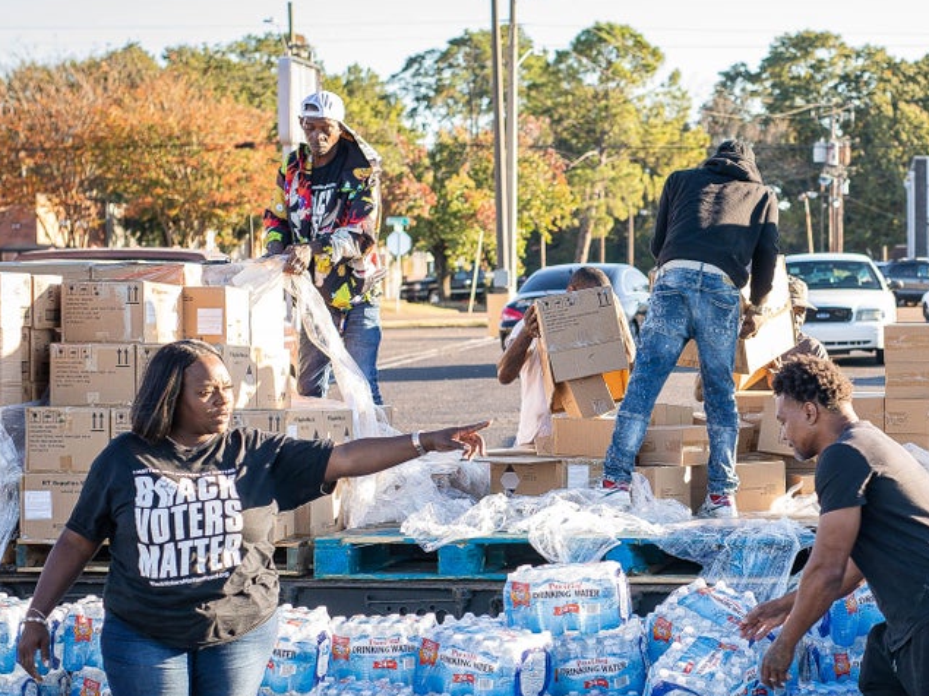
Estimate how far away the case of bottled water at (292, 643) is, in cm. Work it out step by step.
Opposite edges: (297, 606), (297, 693)
Real span ≈ 30.9 cm
Apparent span = 693 - 606 = 87 px
Focal length ≈ 1770 px
Depth = focal length · real span / apparent span = 1770 · 30.9 / 87 = 628.7 cm
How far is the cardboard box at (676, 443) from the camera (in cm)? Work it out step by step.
Opposite edges: (637, 454), (708, 454)
Real span ≈ 33.9 cm
Apparent span = 708 - 637 = 71 px
Depth = focal length · real span / apparent span = 1770 · 33.9 / 71 = 845.1 cm
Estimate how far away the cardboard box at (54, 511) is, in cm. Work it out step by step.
Opposite edges: (50, 473), (50, 544)
Real span ≈ 31.9 cm
Apparent span = 544 - 473 = 71 px
Depth = focal length · real span / apparent span = 1770 · 31.9 / 71 = 795.3 cm
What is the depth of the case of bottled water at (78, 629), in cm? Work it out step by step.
Opposite edges: (81, 599), (78, 670)
Real span ≈ 26.1 cm
Apparent span = √((81 - 78)² + (670 - 599)²) = 71 px
Depth = focal length · real span / apparent span = 1770 · 26.1 / 71 = 650.7 cm
